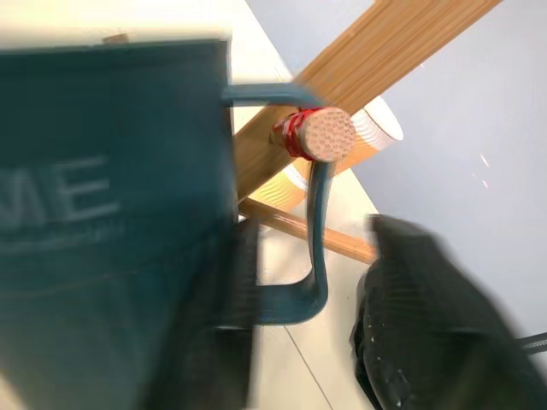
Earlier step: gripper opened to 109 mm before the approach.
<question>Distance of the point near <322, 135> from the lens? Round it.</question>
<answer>0.08 m</answer>
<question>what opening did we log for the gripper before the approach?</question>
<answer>109 mm</answer>
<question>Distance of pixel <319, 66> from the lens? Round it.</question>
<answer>0.12 m</answer>
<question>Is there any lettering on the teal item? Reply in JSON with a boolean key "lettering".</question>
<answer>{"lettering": true}</answer>
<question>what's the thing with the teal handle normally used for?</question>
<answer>It's normally used for holding drinks.</answer>
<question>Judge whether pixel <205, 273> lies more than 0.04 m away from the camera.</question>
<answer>yes</answer>
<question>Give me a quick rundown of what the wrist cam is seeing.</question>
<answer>A dark teal mug fills the left side, with its handle around the end of a wooden peg that has red wrapped near its tip. Wooden bars and a pale cup-like object are behind it, with a light surface and a grey area further back. Blurry black gripper fingers show at the bottom.</answer>
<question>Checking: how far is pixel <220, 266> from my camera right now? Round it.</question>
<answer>0.07 m</answer>
